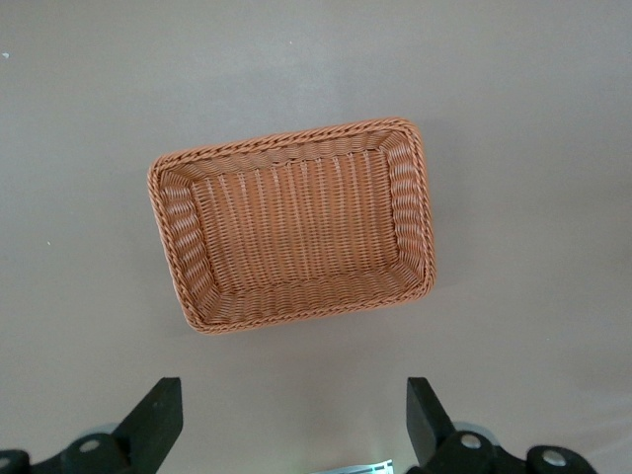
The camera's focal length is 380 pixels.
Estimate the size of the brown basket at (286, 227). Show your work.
Physical size ≈ 34.1 cm
Edge pixels: (164, 248), (429, 203)
Size in pixels = √((429 - 164)² + (248 - 203)²) = 269 px
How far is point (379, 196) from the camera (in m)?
0.543
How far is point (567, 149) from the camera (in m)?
0.548
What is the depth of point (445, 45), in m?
0.508
